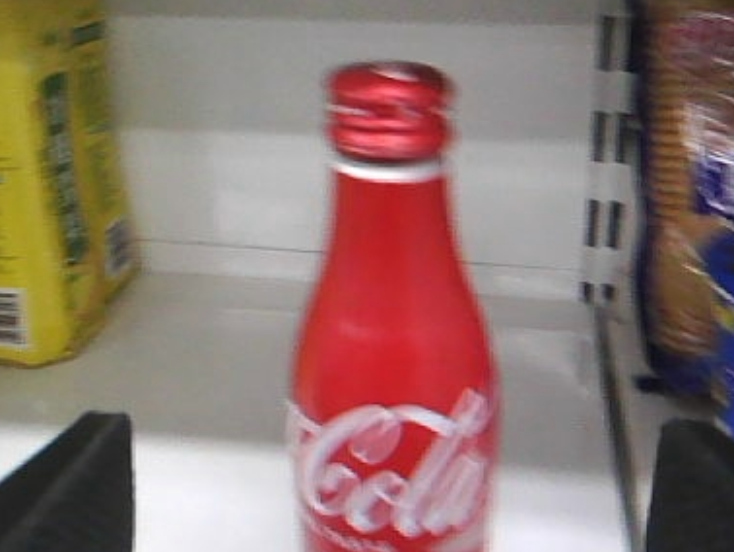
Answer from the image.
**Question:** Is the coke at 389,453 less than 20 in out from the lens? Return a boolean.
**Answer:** true

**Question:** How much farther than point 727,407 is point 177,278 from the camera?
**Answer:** roughly 10.0 in

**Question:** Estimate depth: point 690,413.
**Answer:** roughly 17.0 in

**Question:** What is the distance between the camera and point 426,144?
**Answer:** roughly 8.0 in

